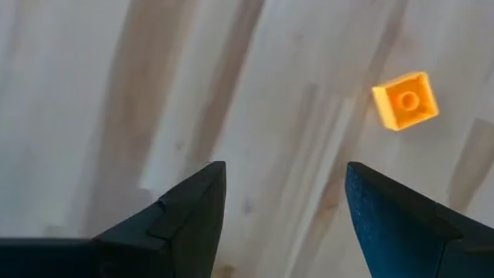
[request] The orange block at pixel (403,96) — how far ahead of the fingertips along the approach axis (millimeters)? Reply in plain English.
[reply] That'd be 118 millimetres.
[request] What lateral offset separates the orange block at pixel (403,96) from the gripper's fingertips (millimeters)? Reply in plain English.
[reply] Should be 88 millimetres right.
